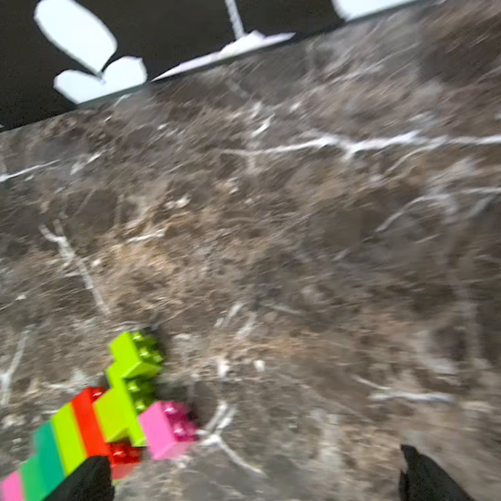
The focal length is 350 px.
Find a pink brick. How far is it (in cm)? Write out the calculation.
Location: (164, 423)
Edge pixels: (146, 437), (189, 420)
Span in the image = sqrt((189 - 146)**2 + (437 - 420)**2) = 46 px
Actual span ~ 3.2 cm
Distance from the camera = focal length * actual span / span in the image = 350 * 3.2 / 46 = 24.3 cm
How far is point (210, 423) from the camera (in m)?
0.272
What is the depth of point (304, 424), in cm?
24.8
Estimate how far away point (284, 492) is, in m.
0.238
